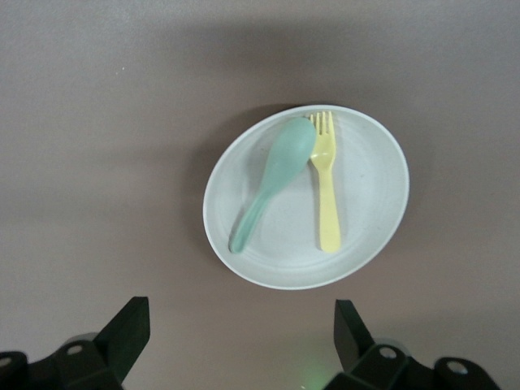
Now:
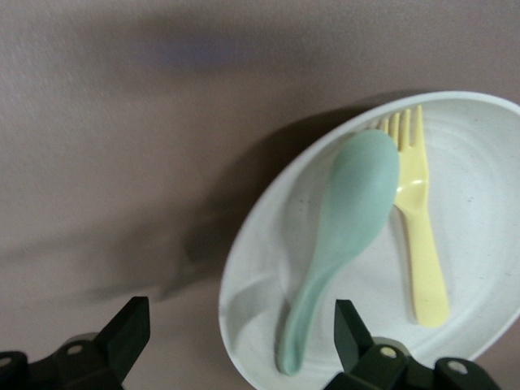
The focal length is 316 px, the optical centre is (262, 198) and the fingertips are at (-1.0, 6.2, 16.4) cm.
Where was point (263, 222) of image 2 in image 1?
[238, 154]
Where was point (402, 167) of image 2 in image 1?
[318, 143]
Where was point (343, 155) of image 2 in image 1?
[285, 127]
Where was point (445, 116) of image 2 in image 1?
[348, 121]
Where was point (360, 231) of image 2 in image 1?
[287, 170]
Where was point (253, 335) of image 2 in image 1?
[219, 222]
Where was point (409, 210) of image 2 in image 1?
[320, 171]
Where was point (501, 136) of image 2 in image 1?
[377, 141]
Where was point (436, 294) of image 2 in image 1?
[333, 230]
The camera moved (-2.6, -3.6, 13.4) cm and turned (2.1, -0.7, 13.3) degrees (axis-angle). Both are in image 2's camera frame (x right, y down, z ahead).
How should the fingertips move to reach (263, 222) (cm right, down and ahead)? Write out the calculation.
In image 1: (238, 154)
Lens distortion: small
Without the rotation = (238, 154) rotated by (-2.1, 0.7, -13.3) degrees = (234, 172)
Shift in y = 172 - 222 = -50 px
Pixels from centre = 172 - 198 = -26 px
Depth = (focal length × move down - pixels from centre × move ahead) / shift = (316 × (-3.6) - (-26) × 13.4) / (-50) = (-1137.6 - (-348.4)) / (-50) = -789.2 / (-50) = 15.8 cm
Right of the camera = (x - centre x) × depth / focal length = (263 - 262) × 15.8 / 316 = 0.1 cm
Down from the camera = (y - centre y) × depth / focal length = (222 - 198) × 15.8 / 316 = 1.2 cm
Offset = (right, down, depth) - fingertips = (0.1, 1.2, 15.8) - (-1.0, 6.2, 16.4) = (1.1, -5.0, -0.6) cm
Between the fingers? no
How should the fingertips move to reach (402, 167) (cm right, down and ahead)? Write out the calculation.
In image 1: (318, 143)
Lens distortion: small
Without the rotation = (318, 143) rotated by (-2.1, 0.7, -13.3) degrees = (309, 143)
Shift in x = 309 - 402 = -93 px
Pixels from centre = 309 - 262 = 47 px
Depth = (focal length × move right - pixels from centre × move ahead) / shift = (316 × (-2.6) - 47 × 13.4) / (-93) = (-821.6 - 629.8) / (-93) = -1451.4 / (-93) = 15.6 cm
Right of the camera = (x - centre x) × depth / focal length = (402 - 262) × 15.6 / 316 = 6.9 cm
Down from the camera = (y - centre y) × depth / focal length = (167 - 198) × 15.6 / 316 = -1.5 cm
Offset = (right, down, depth) - fingertips = (6.9, -1.5, 15.6) - (-1.0, 6.2, 16.4) = (7.9, -7.7, -0.8) cm
Between the fingers? no
